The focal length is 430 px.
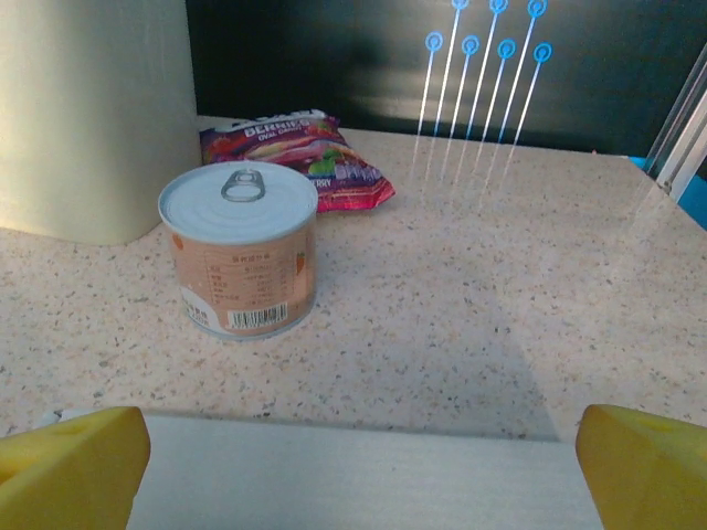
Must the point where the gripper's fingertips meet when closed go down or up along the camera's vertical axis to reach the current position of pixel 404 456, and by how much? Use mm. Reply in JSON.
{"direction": "down", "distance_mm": 42}

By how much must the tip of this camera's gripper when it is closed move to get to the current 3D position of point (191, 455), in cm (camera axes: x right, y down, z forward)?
(-6.6, 3.9, 7.7)

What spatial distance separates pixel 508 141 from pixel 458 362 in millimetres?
355

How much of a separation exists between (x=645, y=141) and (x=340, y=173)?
15.38 inches

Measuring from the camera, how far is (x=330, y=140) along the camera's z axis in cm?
34.1

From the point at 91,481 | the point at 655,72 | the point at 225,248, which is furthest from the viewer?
the point at 655,72

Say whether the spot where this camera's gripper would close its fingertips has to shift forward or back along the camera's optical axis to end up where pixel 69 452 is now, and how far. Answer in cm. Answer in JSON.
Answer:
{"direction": "back", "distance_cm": 2.2}

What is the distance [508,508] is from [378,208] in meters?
0.222

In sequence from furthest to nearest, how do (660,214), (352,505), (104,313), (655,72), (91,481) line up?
(655,72) → (660,214) → (104,313) → (352,505) → (91,481)

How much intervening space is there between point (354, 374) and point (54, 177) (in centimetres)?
19.9

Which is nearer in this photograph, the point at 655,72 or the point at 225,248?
the point at 225,248

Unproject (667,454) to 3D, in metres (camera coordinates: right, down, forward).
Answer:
(0.050, 0.029, 0.068)

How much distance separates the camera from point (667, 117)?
0.467 metres

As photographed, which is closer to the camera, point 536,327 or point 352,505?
point 352,505

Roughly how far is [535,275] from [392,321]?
0.109 meters

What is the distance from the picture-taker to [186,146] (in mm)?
306

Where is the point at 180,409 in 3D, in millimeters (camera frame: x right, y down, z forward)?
(-75, 60, 186)

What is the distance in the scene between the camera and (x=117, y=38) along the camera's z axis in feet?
0.726

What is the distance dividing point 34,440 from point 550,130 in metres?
0.525

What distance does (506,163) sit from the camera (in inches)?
16.47

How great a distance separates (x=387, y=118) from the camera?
482mm

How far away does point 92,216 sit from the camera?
25.6 centimetres

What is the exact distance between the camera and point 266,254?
191 millimetres

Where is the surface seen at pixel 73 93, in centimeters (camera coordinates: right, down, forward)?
(-14.0, -8.7, 21.2)

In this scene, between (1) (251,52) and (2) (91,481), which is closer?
(2) (91,481)

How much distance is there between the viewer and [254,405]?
19.0 cm

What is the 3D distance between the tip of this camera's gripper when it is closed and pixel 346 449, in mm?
93
